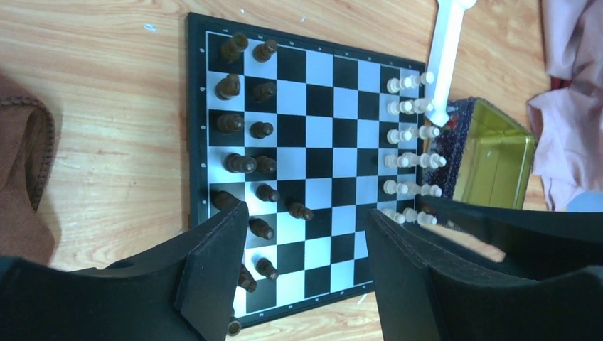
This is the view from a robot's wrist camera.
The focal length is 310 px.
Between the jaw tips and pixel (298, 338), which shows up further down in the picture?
pixel (298, 338)
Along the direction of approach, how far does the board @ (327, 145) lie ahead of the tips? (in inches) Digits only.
5.7
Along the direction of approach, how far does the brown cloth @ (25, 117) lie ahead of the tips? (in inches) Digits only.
2.5
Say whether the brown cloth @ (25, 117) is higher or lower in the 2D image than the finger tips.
higher
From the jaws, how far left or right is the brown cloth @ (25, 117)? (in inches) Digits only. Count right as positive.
-6.9
